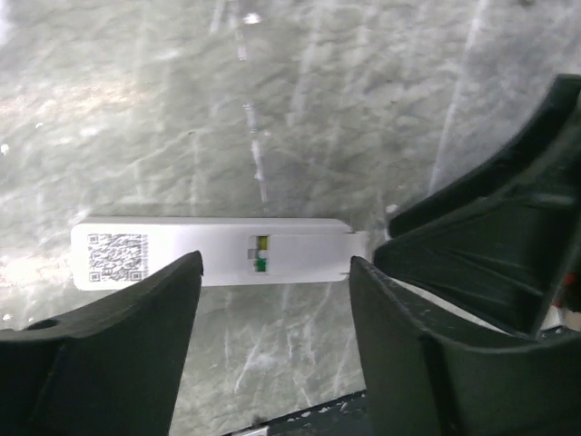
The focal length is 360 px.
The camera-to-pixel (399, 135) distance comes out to 22.9 cm.
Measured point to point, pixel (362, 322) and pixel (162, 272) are 7.0 cm apart.
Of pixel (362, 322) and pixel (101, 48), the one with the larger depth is pixel (101, 48).
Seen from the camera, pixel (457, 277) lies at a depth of 17.1 cm.
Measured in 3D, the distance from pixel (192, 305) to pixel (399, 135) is 16.9 cm.
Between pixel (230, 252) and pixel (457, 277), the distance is 11.6 cm.
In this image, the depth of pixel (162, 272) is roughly 11.7 cm.
